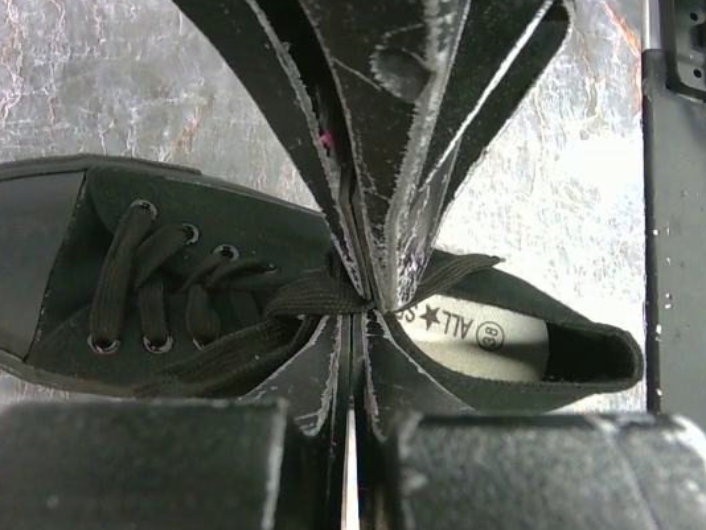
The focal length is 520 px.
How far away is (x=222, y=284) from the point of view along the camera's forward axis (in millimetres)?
173

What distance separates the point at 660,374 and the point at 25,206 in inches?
11.52

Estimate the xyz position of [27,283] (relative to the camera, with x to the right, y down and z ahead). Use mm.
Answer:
(-102, 6, 162)

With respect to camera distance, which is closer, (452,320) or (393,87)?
(393,87)

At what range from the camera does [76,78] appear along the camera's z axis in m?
0.22

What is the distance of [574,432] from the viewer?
0.03m

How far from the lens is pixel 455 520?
0.03 meters

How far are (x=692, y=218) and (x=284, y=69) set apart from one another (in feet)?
0.95

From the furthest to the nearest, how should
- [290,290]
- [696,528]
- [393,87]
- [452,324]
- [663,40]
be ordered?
[663,40] → [452,324] → [290,290] → [393,87] → [696,528]

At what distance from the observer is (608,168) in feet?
0.93

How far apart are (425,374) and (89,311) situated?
0.12 m

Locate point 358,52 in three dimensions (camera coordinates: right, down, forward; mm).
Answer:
(1, -27, 65)

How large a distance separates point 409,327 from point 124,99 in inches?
6.29

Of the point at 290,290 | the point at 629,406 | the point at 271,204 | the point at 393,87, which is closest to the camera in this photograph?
the point at 393,87

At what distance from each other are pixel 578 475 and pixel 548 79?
0.30m

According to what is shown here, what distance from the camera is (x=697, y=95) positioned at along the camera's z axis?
0.30 metres

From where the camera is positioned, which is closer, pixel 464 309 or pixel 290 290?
pixel 290 290

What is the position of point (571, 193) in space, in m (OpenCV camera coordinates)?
(0.117, -0.038, 0.274)

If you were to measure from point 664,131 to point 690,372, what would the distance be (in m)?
0.14

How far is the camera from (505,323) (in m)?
0.23

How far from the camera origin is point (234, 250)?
0.19 meters

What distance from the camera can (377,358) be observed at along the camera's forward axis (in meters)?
0.10

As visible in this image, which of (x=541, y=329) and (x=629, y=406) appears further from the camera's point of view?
(x=629, y=406)
